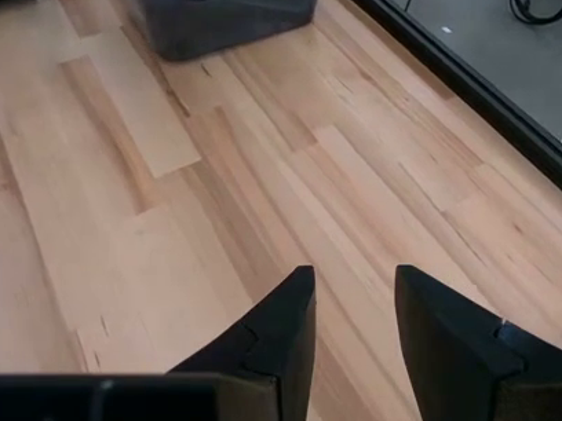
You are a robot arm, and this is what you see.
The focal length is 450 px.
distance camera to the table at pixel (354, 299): 0.311 m
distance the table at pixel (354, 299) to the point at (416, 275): 0.221 m
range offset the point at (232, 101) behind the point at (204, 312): 0.114 m
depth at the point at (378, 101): 0.424 m
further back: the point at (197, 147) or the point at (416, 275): the point at (197, 147)
